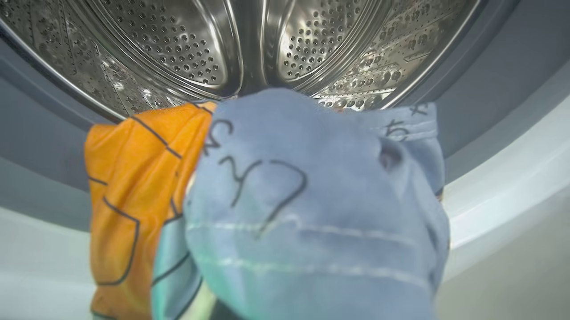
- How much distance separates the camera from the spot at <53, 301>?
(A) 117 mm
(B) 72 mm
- A
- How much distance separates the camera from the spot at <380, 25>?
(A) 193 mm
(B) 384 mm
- B
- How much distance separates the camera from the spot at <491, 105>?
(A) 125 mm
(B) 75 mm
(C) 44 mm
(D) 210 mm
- A
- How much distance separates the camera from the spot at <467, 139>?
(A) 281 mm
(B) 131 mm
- B
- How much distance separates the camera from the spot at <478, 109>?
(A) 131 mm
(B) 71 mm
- A
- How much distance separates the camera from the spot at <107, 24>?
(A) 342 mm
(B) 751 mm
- A
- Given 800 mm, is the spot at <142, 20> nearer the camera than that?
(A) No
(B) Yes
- B
